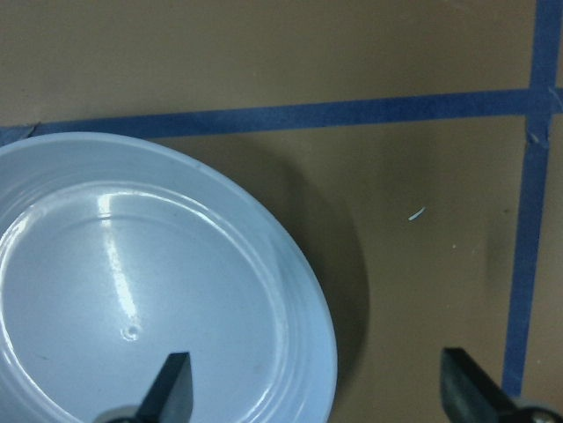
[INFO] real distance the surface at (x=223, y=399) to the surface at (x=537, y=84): 20.3 cm.
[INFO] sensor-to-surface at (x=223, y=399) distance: 21.0 cm.
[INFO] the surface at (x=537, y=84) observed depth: 16.2 cm.
